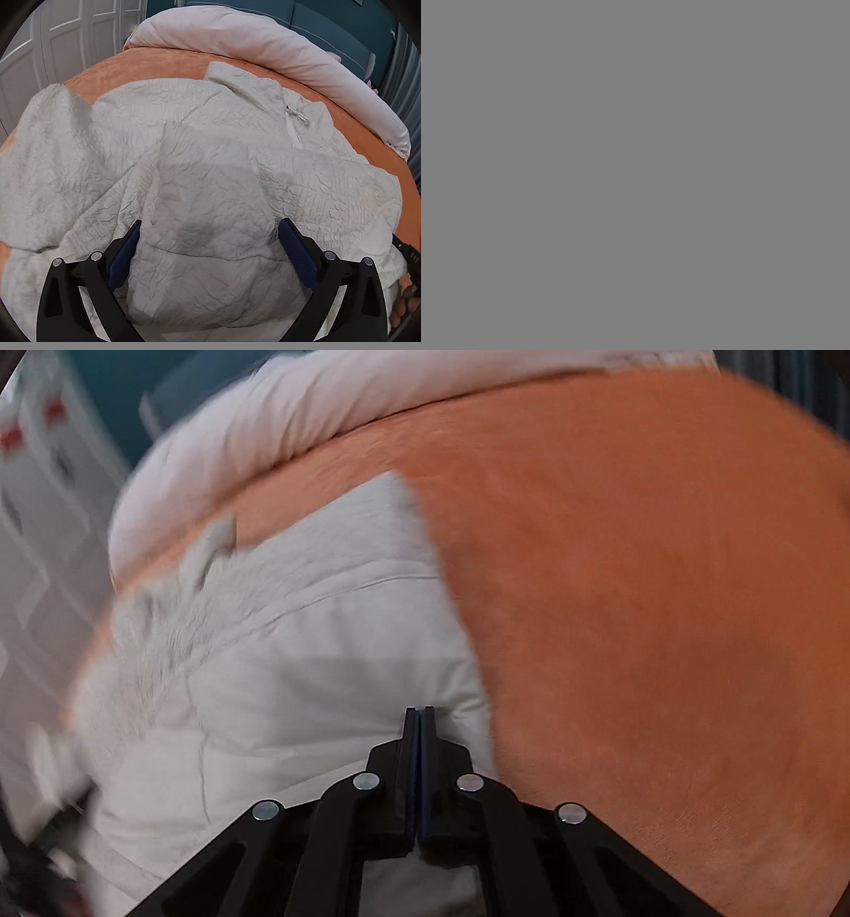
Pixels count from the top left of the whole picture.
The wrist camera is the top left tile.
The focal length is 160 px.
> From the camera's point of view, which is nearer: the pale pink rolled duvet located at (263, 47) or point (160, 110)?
Point (160, 110)
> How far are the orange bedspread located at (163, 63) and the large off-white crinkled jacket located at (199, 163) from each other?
16.1 inches
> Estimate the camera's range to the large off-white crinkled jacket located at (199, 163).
4.5 inches
